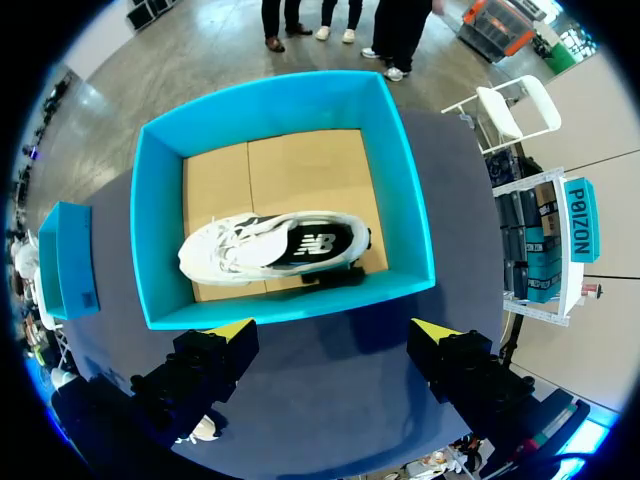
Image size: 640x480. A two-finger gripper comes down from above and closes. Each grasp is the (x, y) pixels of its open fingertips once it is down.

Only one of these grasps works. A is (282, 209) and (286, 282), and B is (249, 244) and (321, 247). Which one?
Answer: A

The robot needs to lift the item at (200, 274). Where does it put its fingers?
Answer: [[271, 214], [290, 282]]

